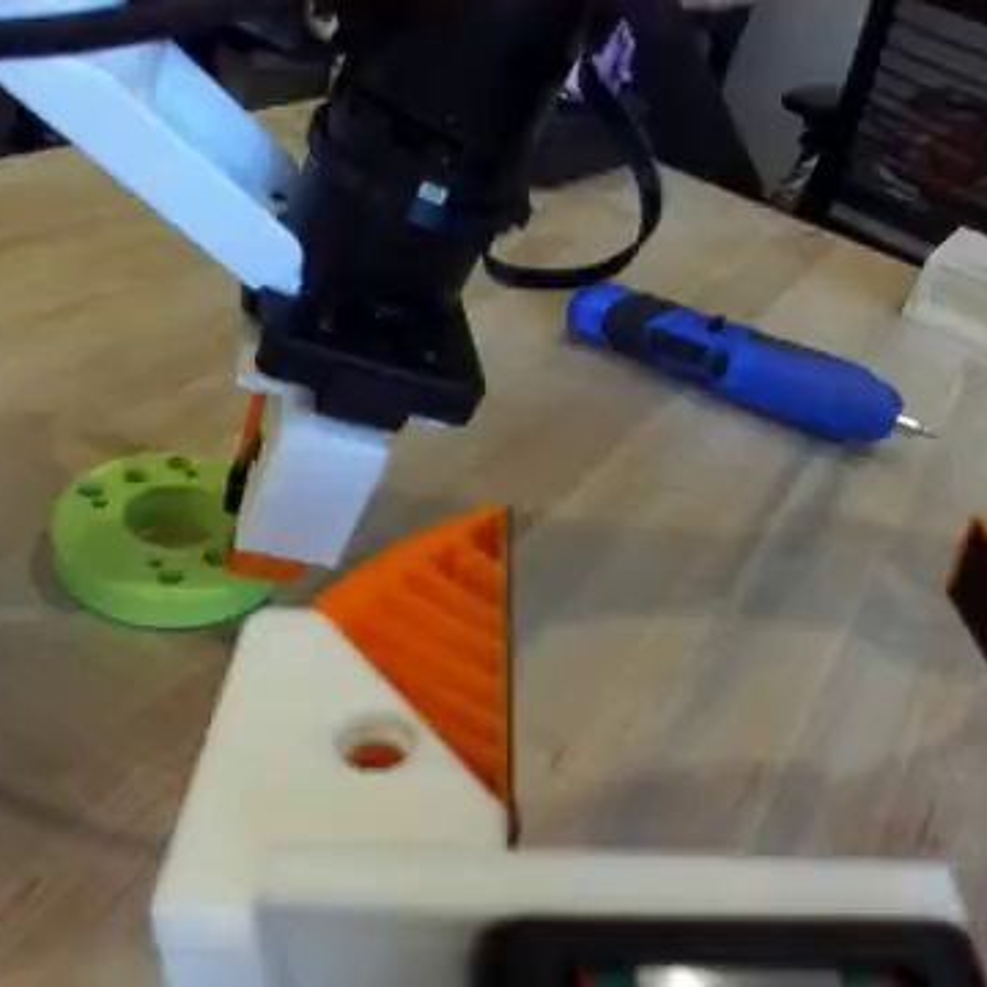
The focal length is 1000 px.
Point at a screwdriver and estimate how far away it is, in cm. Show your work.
Location: (771, 374)
Edges: (737, 404), (764, 336)
Apparent size = √((764 − 737)² + (404 − 336)²) = 73 px
True size ≈ 4.4 cm
Distance = focal length × true size ÷ apparent size = 1000 × 4.4 ÷ 73 = 60.3 cm
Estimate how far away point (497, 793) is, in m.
0.110
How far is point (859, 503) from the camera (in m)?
0.563
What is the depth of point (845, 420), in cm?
58.7
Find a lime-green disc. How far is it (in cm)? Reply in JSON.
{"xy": [138, 516], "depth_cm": 40.2}
